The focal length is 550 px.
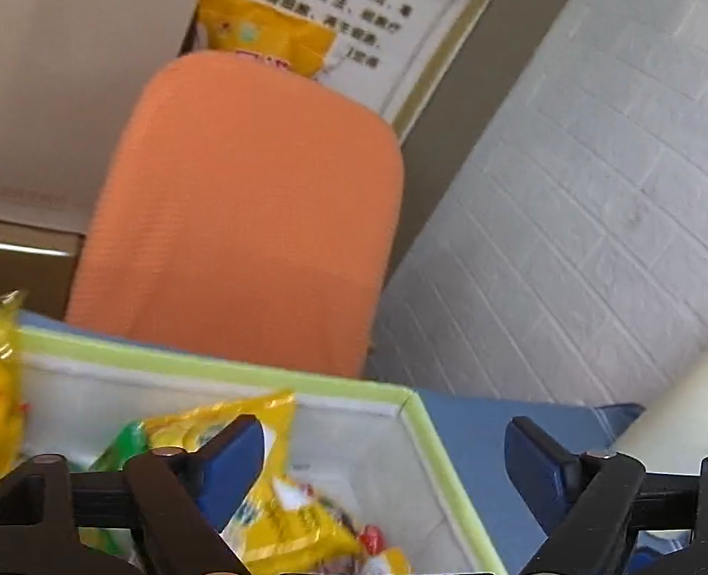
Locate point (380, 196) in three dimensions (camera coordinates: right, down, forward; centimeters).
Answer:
(3.2, -11.4, 68.8)

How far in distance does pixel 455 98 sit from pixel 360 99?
18.2 cm

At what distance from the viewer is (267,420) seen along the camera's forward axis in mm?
283

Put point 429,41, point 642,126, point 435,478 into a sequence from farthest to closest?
point 429,41, point 642,126, point 435,478

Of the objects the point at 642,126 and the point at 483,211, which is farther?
the point at 483,211

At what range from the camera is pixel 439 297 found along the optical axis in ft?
3.46

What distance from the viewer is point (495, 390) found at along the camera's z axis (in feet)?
2.85

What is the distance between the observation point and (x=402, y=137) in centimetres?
102.9

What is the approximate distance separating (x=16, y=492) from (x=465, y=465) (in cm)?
40.3

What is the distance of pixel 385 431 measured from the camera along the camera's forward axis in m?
0.34

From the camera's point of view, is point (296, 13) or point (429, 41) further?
point (429, 41)

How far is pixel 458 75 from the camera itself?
0.97m

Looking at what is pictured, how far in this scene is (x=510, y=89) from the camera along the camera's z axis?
990 mm

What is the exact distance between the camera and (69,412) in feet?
0.84

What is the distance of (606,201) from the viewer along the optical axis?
2.457 feet

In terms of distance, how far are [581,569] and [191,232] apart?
0.59 metres

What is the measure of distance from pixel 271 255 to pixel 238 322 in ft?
0.30

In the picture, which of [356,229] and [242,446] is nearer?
[242,446]

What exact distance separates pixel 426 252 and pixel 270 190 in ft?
1.81

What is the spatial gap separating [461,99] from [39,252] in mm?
772

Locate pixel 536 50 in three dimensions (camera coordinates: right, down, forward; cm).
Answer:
(33.8, -45.2, 94.4)

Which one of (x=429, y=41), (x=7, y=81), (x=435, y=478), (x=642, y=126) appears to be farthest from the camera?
(x=429, y=41)

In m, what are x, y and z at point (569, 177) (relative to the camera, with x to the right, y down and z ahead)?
(0.339, -0.176, 0.823)
